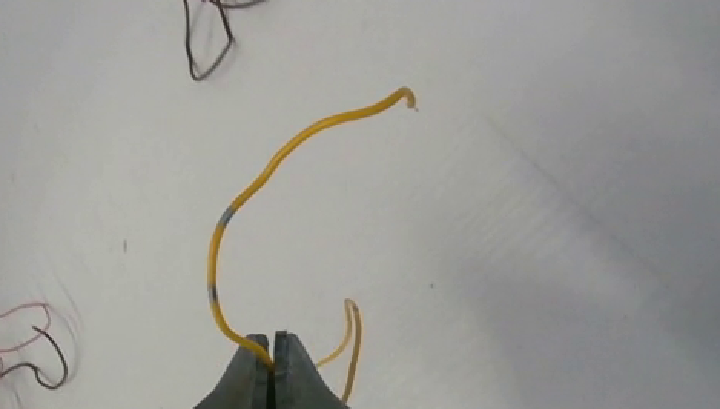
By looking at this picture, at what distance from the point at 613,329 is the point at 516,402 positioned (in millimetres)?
40

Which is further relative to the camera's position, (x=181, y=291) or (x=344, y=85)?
(x=181, y=291)

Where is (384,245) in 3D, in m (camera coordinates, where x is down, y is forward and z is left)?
(0.016, 0.262, -0.008)

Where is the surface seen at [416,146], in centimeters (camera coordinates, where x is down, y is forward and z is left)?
(-2.2, 25.9, -2.0)

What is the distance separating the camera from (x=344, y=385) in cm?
26.4

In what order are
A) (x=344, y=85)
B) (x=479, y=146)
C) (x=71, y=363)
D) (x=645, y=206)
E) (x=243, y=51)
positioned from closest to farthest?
(x=645, y=206), (x=479, y=146), (x=344, y=85), (x=243, y=51), (x=71, y=363)

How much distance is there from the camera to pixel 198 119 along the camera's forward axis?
32.2 cm

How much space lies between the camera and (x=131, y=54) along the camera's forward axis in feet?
1.16

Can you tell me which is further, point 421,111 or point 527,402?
point 421,111

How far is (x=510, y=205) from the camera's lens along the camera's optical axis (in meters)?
0.24

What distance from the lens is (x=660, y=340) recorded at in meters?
0.21

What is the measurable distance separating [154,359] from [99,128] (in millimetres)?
137

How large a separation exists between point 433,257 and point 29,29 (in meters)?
0.32

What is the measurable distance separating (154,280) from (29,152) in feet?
0.48

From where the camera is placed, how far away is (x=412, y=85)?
0.26m

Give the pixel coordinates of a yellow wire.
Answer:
(254, 188)

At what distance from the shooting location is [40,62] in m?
0.40

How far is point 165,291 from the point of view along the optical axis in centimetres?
32.4
